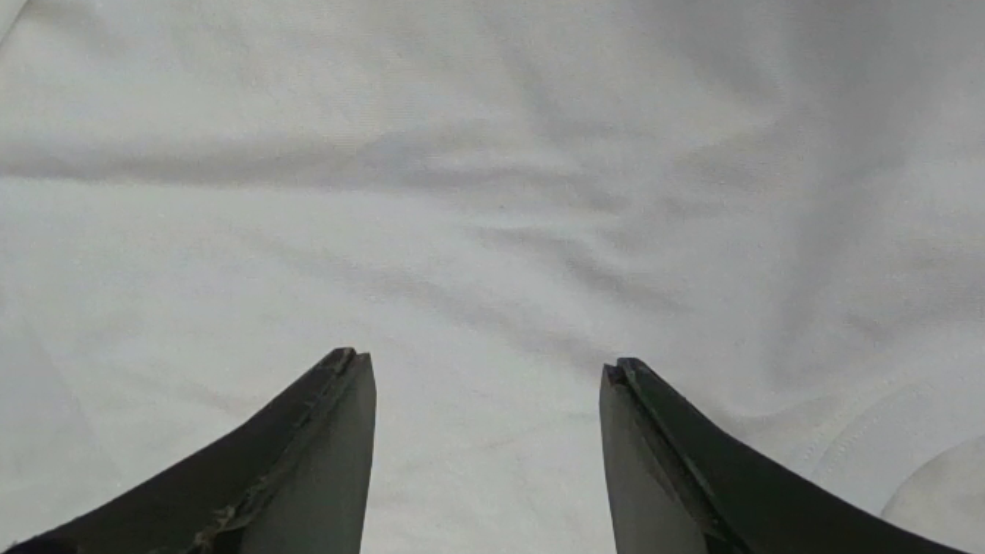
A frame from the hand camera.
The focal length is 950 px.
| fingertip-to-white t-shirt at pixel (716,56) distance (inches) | 3 |
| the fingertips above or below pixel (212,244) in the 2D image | below |
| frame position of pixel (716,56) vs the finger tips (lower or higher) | higher |
